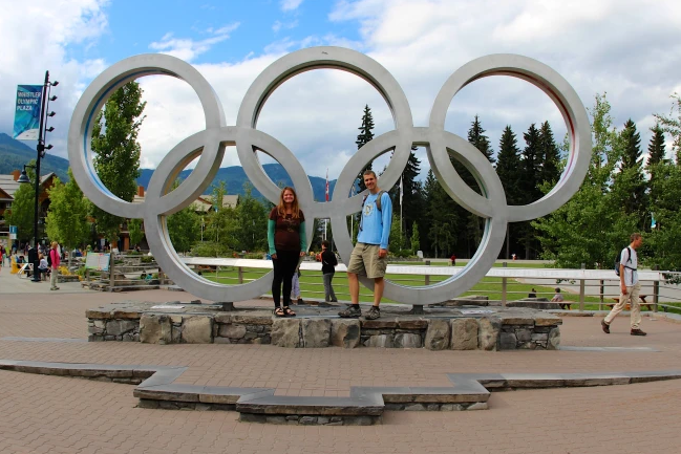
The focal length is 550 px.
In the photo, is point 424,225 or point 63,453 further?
point 424,225

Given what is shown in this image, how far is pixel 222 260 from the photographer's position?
504 inches

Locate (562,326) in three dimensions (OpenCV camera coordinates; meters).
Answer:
(4.50, 2.02, 10.87)

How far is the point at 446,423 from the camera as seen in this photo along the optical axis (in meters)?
4.79

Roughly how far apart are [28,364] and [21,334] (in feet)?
9.15

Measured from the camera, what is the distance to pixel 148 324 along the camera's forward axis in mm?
7646

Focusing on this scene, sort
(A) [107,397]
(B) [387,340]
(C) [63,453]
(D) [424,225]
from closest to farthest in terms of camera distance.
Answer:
(C) [63,453] → (A) [107,397] → (B) [387,340] → (D) [424,225]

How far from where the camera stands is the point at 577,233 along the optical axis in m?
17.9

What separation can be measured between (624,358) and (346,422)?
14.4ft

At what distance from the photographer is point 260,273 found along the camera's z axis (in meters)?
27.3

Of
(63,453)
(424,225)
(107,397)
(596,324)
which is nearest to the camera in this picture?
(63,453)

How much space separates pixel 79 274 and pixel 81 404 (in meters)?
19.9

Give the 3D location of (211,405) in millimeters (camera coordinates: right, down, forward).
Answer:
(-1194, 1655, 5065)

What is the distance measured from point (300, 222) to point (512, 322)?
3266mm

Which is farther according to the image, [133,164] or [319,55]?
[133,164]

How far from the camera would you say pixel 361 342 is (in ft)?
23.8

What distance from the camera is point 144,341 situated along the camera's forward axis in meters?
7.67

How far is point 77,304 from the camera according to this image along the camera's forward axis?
47.1ft

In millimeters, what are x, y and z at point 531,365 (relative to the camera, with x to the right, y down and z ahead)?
(2304, 1671, 6481)

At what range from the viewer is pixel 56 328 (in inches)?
377

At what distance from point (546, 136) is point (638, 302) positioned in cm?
4688

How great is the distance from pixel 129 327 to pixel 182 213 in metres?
33.1

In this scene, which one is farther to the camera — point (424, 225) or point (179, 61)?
point (424, 225)
